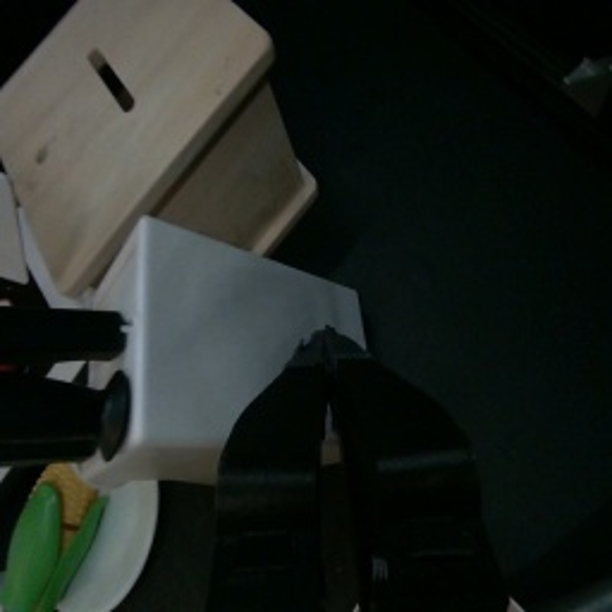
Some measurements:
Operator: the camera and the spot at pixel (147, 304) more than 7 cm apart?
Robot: yes
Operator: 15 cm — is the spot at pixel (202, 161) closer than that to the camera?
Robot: no
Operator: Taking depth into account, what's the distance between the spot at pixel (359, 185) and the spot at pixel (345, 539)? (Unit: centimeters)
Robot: approx. 18.3 cm
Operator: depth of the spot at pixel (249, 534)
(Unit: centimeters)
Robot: approx. 7.1 cm
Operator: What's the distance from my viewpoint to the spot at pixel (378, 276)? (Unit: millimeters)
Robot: approx. 259 mm
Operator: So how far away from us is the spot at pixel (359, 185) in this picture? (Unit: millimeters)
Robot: approx. 284 mm
